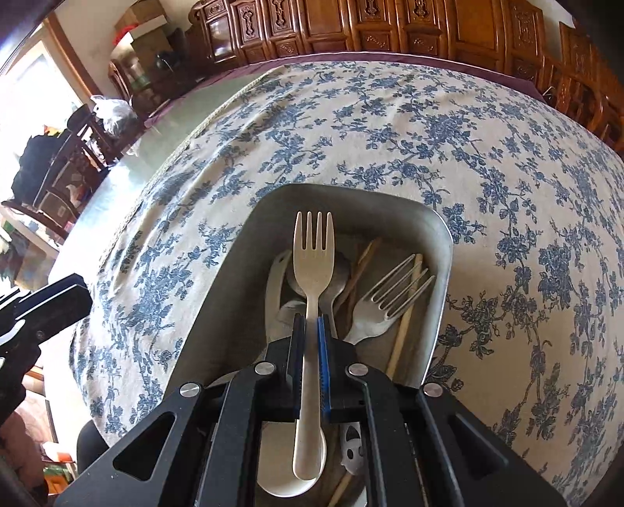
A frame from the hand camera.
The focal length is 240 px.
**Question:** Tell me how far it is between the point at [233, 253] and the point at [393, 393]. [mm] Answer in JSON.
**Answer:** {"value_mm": 116}

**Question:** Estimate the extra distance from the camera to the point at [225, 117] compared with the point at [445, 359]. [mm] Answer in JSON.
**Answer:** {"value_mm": 242}

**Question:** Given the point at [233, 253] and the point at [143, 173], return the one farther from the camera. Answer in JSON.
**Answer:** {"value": "point at [143, 173]"}

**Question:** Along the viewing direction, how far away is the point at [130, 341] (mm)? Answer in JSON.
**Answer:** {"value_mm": 192}

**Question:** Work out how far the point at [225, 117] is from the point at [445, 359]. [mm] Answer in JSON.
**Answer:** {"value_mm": 483}

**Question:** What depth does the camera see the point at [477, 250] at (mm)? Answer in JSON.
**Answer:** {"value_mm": 156}

